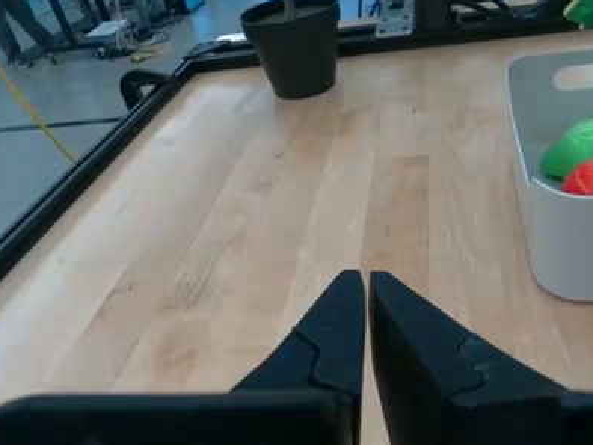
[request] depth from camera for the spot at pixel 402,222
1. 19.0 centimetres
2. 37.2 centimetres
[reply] 2
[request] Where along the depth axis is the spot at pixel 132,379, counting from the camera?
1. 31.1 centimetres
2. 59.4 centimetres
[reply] 1
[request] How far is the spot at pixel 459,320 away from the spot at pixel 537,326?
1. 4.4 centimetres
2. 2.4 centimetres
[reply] 1
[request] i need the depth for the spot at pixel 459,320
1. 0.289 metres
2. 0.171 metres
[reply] 1
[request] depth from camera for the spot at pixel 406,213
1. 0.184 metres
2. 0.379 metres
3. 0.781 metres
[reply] 2
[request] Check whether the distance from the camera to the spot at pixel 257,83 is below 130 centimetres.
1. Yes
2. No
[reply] 1
